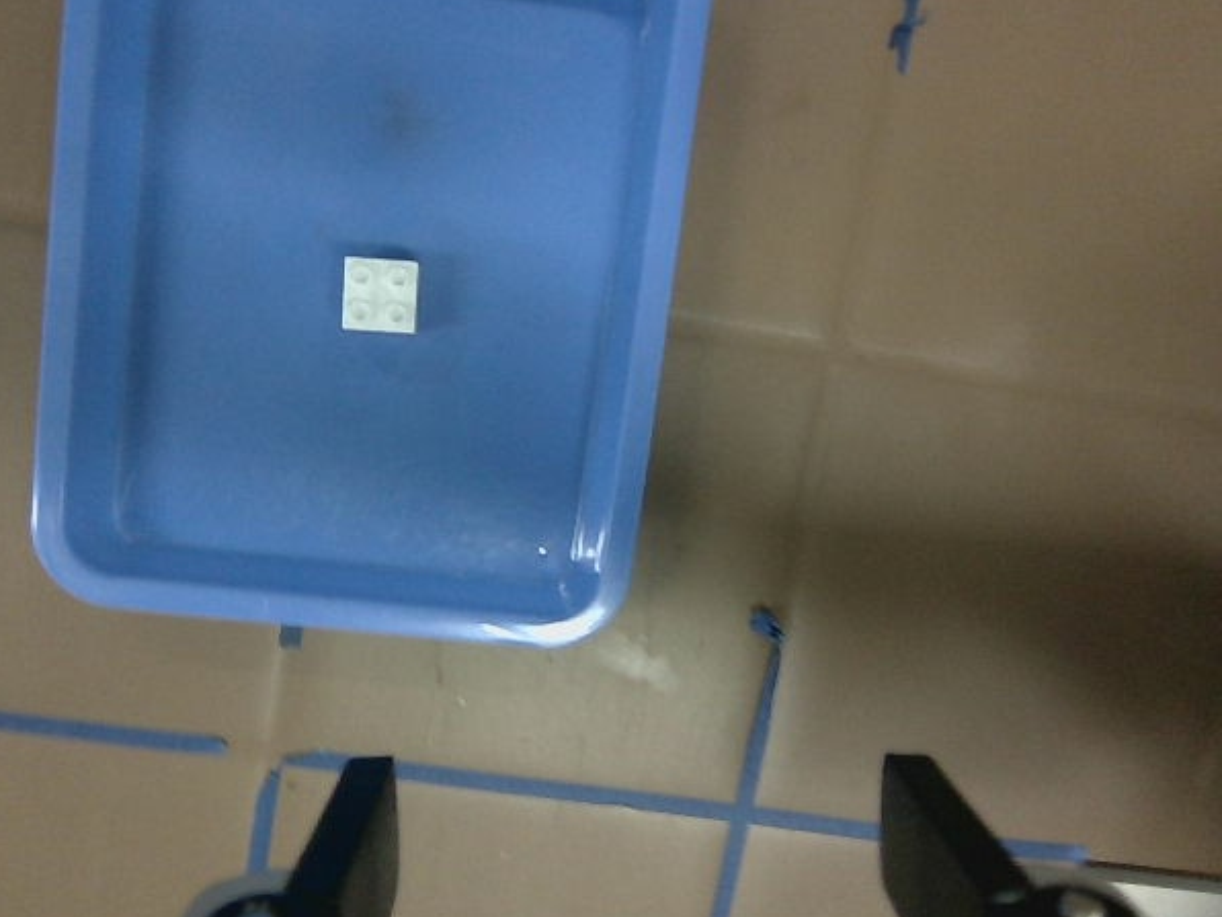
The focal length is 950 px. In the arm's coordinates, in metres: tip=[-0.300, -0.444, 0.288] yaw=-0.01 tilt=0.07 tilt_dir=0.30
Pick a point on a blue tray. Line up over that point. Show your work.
Blue tray: at (286, 109)
Going straight down, the gripper lands at: (557, 503)
Gap right in the picture ≈ -0.119 m
Gap up in the picture ≈ 0.185 m
Picture right, in the arm's axes = (cos(yaw), sin(yaw)) = (cos(-0.01), sin(-0.01)) = (1.000, -0.010)
Picture up, in the arm's axes = (-sin(yaw), cos(yaw)) = (0.010, 1.000)
Move = gap right × picture right + gap up × picture up = -0.119 × (1.000, -0.010) + 0.185 × (0.010, 1.000) = (-0.117, 0.186) m
Target = tip + move = (-0.300, -0.444) + (-0.117, 0.186) = (-0.417, -0.258) m
Distance to move = √((-0.117)² + 0.186²) = 0.220 m
Lined up before moving (within 0.02 m)? 0.220 ≥ 0.02, so no
